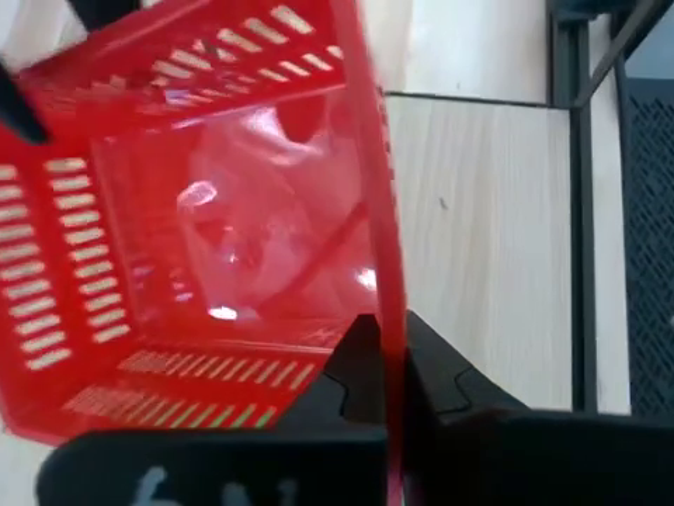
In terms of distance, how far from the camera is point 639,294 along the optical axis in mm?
538

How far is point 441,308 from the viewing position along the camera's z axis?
0.23 m

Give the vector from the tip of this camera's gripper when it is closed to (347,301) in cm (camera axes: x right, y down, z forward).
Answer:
(-0.5, -0.1, 6.0)

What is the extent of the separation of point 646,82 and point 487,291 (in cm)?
57.9

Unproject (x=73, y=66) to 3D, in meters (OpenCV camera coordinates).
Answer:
(-0.072, -0.051, 0.123)

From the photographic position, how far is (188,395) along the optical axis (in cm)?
16.0

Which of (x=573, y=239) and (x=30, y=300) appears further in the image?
(x=573, y=239)

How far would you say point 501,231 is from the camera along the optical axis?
238mm

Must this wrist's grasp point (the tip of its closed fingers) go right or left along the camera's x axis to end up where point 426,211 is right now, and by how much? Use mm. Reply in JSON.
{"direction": "right", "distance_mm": 39}

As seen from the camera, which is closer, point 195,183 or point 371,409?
point 371,409

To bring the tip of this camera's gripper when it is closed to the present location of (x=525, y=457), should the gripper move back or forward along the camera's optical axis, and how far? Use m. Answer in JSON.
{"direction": "back", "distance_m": 0.067}

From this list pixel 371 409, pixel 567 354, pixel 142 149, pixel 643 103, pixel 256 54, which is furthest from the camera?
pixel 643 103

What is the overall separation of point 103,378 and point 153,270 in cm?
4.8

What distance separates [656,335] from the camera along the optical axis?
0.52 m

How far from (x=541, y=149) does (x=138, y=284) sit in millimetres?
217

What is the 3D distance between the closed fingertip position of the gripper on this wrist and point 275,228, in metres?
0.08

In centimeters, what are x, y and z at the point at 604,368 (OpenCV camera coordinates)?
(14.5, 6.3, 24.6)

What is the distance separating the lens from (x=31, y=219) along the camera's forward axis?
175 millimetres

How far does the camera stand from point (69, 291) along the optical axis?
7.26 inches

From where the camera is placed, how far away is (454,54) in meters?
0.32

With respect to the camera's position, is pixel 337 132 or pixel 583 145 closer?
pixel 337 132

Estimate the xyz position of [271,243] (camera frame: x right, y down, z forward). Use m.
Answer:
(-0.025, -0.003, 0.174)

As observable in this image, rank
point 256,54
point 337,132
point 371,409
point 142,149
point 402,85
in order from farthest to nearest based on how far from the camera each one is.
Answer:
point 402,85, point 142,149, point 337,132, point 256,54, point 371,409

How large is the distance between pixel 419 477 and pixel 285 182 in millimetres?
118

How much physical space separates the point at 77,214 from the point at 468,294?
0.603 ft

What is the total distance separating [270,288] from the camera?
178 millimetres

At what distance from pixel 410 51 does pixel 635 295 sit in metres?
0.42
